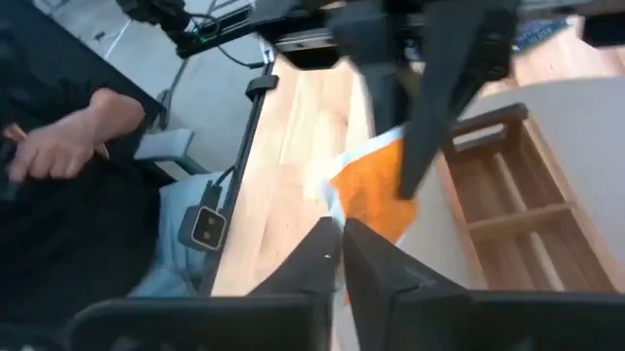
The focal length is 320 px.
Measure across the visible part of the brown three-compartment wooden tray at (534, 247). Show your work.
Real span ≈ 8.0 cm
Edges: (464, 250), (570, 190)
Span in pixels = √((570 − 464)² + (250 − 190)²) = 122 px
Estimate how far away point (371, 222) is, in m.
0.121
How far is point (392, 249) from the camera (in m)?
0.080
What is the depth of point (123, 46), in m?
3.615
